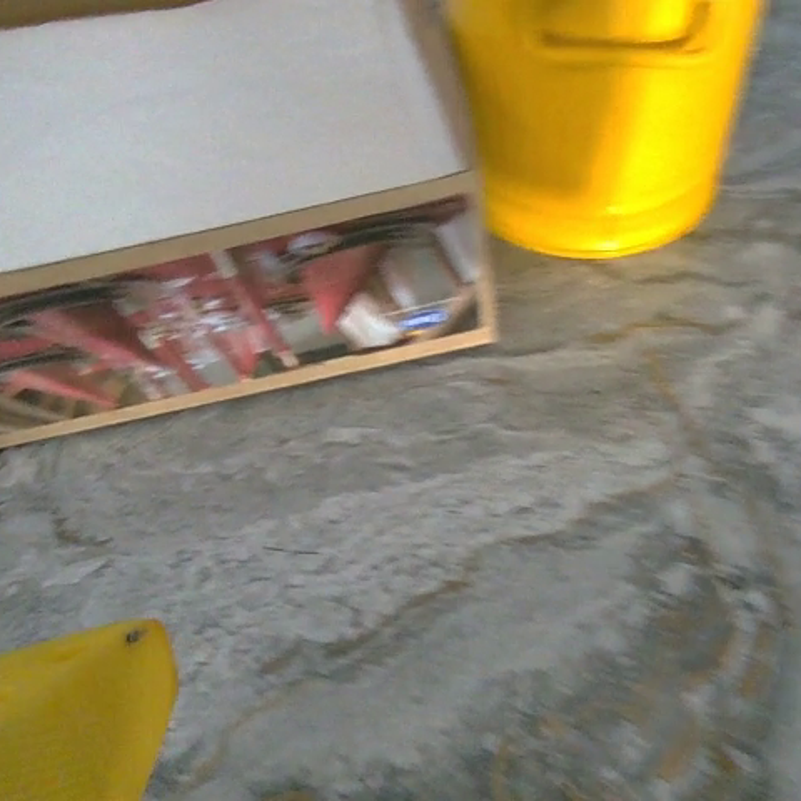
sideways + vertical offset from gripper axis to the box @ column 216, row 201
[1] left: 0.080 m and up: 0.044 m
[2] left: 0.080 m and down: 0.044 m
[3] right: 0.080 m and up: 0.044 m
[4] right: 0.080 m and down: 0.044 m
[1] left: 0.080 m and up: 0.044 m
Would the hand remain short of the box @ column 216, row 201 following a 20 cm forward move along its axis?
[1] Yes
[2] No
[2] No
